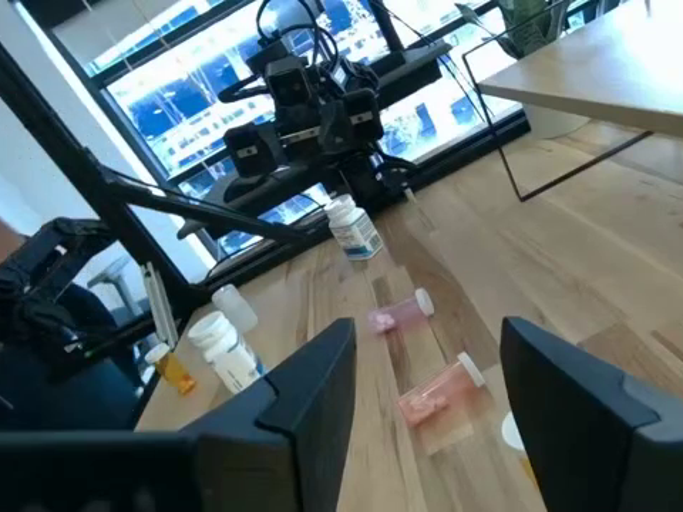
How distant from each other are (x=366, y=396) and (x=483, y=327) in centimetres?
11.2

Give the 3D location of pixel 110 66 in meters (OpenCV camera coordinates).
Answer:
(-1.164, -0.965, 2.473)

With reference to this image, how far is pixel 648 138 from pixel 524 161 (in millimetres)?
161

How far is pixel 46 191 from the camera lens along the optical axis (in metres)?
2.291

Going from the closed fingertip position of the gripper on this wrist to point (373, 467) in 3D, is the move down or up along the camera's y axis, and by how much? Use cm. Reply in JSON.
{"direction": "down", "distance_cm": 12.6}

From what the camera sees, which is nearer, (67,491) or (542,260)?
(67,491)

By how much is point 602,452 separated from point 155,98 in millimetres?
2802

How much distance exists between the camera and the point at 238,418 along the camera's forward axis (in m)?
0.062

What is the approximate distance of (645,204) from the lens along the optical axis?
395mm

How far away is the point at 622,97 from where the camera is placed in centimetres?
24.2

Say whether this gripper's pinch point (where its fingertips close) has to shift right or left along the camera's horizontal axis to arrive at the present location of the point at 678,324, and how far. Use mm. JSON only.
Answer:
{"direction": "right", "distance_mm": 195}

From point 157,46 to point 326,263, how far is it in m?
2.299

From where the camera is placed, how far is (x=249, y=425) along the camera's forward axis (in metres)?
0.060

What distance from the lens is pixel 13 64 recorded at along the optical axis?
0.668 meters

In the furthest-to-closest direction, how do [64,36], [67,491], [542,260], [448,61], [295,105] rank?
[64,36] → [448,61] → [295,105] → [542,260] → [67,491]

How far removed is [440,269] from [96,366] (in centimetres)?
68.4

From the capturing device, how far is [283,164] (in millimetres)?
583

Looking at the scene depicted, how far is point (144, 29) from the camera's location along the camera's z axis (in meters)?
2.450

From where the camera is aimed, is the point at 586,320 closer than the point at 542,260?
Yes

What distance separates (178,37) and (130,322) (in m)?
2.079

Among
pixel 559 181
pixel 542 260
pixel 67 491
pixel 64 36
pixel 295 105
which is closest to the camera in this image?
pixel 67 491

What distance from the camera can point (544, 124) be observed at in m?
0.642

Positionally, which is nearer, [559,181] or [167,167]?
[559,181]

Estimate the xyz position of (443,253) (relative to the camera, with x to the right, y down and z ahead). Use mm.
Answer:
(117, -2, 519)

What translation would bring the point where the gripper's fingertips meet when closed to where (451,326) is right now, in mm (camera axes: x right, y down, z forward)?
(75, 43, 293)

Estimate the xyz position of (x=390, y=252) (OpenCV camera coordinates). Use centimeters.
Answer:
(6.5, -0.5, 59.7)

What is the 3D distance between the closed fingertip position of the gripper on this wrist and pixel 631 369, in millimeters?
231
